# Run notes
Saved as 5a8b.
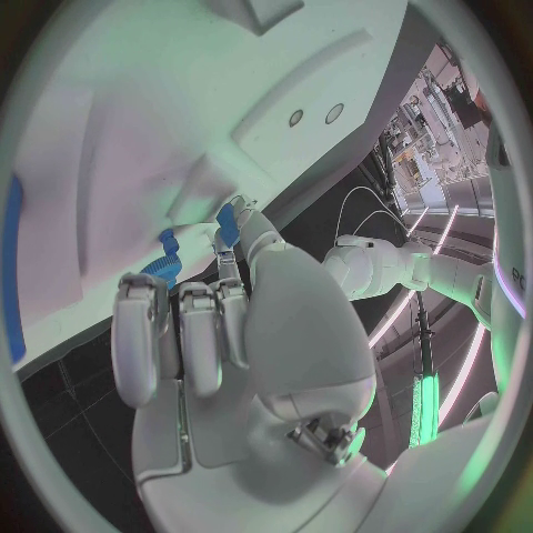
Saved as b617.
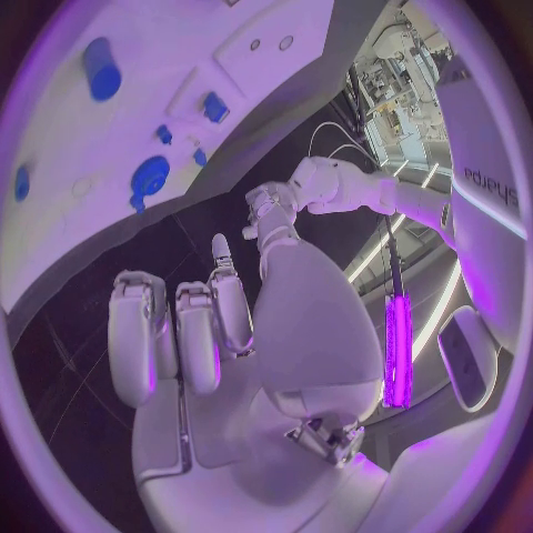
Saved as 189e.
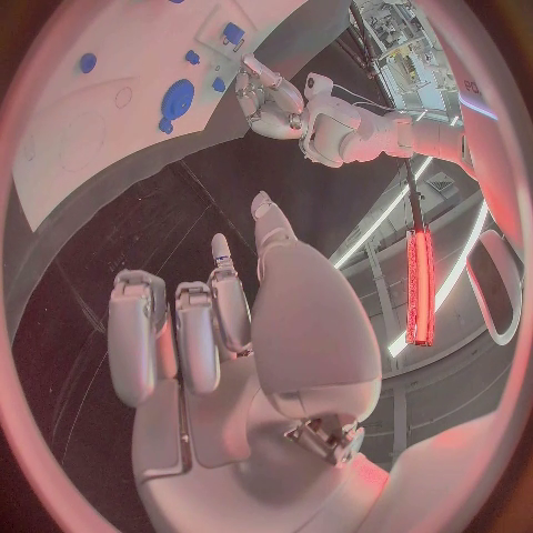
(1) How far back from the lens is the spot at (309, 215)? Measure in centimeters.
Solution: 118 cm.
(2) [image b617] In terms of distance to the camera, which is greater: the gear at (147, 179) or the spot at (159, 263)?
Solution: The spot at (159, 263).
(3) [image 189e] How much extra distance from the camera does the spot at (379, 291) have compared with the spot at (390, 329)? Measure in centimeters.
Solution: 39 cm.
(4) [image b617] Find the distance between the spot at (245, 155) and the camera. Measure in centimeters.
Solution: 45 cm.
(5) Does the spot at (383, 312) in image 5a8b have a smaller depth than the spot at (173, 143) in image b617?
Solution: Nope.
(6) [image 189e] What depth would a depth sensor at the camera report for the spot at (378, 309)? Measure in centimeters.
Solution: 219 cm.
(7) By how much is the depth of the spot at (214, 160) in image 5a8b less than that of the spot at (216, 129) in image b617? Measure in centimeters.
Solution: 11 cm.
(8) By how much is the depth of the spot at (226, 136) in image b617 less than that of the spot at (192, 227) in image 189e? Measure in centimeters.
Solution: 54 cm.
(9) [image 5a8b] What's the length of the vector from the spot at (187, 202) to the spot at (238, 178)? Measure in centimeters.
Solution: 5 cm.
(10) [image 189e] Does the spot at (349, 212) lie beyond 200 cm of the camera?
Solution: Nope.
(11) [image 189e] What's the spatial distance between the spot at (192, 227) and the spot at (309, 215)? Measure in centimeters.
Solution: 89 cm.
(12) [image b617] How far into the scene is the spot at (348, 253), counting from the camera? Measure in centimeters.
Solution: 135 cm.
